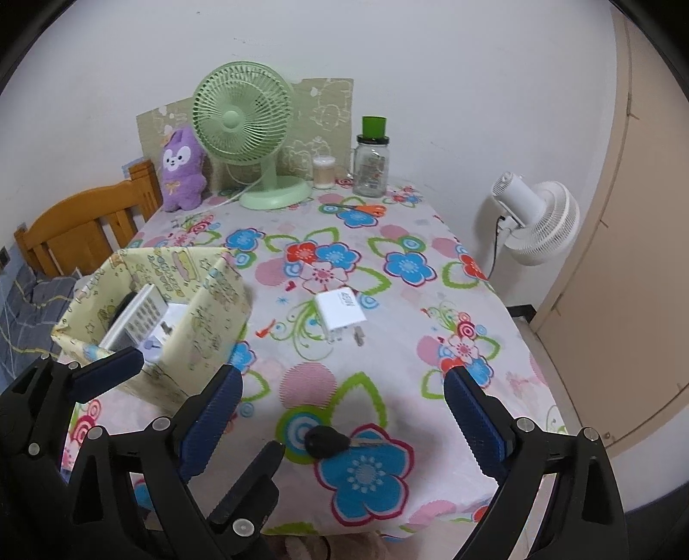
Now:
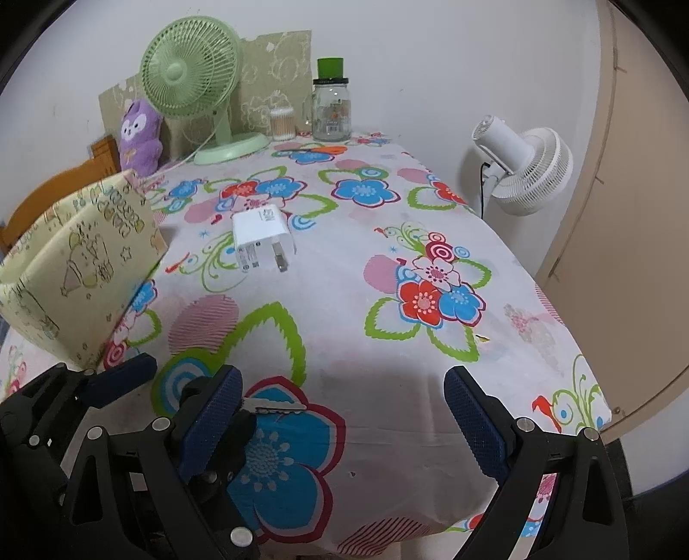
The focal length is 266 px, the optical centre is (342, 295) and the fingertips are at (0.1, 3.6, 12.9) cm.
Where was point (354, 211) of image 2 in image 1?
[404, 290]
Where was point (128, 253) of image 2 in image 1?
[229, 323]
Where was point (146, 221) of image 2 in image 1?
[239, 293]
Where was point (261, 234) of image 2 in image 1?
[346, 319]
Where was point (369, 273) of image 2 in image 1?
[420, 351]
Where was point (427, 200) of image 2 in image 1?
[457, 277]
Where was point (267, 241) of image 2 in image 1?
[352, 325]
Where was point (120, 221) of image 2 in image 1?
[224, 298]
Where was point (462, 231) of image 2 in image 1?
[483, 310]
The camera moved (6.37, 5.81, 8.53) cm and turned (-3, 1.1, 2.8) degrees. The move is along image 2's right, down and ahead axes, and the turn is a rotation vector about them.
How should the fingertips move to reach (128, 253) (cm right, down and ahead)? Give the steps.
Same point in image 1: (229, 323)
Lens distortion: too large to triangulate
Depth ~ 17.2 cm
Right of the camera ~ -18.5 cm
Down from the camera ~ -3.6 cm
Offset = (right, down, depth) - fingertips = (-18.5, -3.6, 17.2) - (0.1, 3.6, 12.9) = (-18.6, -7.2, 4.3) cm
Between the fingers? no
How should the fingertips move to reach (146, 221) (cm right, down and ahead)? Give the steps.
Same point in image 1: (239, 293)
Lens distortion: too large to triangulate
Depth ~ 19.2 cm
Right of the camera ~ -18.3 cm
Down from the camera ~ -6.9 cm
Offset = (right, down, depth) - fingertips = (-18.3, -6.9, 19.2) - (0.1, 3.6, 12.9) = (-18.4, -10.5, 6.3) cm
Between the fingers? no
